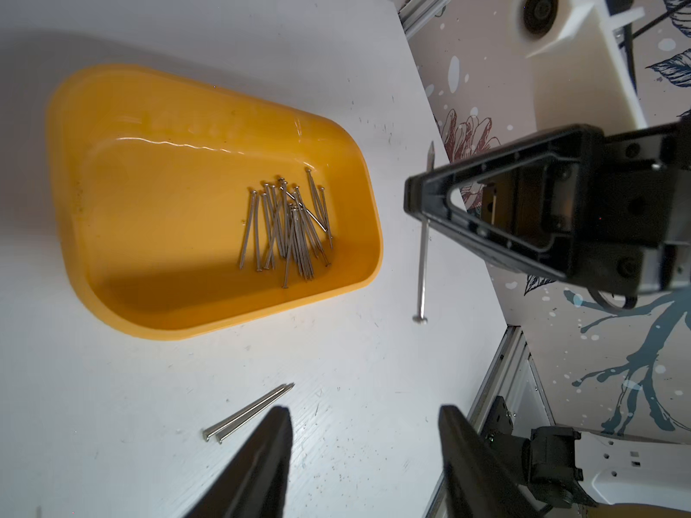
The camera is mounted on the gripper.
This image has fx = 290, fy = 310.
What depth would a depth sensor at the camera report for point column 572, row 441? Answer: Estimated at 15.5 in.
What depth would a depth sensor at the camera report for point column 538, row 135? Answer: Estimated at 4.5 in.
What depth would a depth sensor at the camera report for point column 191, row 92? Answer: Estimated at 8.6 in.
